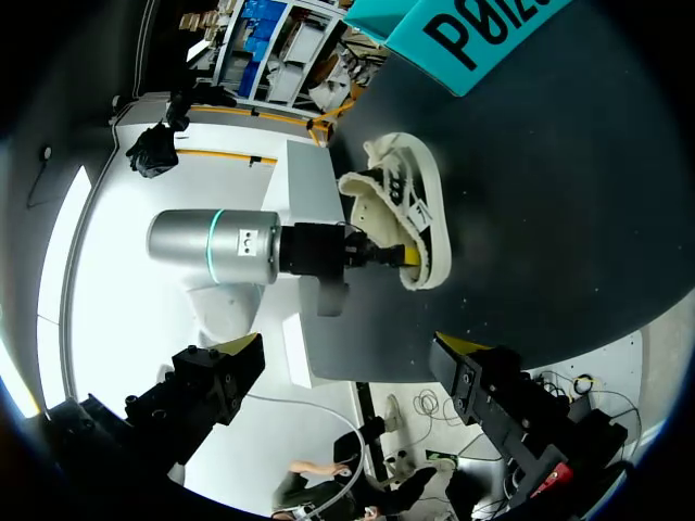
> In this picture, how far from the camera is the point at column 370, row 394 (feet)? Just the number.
5.2
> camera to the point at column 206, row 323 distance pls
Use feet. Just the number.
0.9
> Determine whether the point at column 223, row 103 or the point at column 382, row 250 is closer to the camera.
point at column 382, row 250
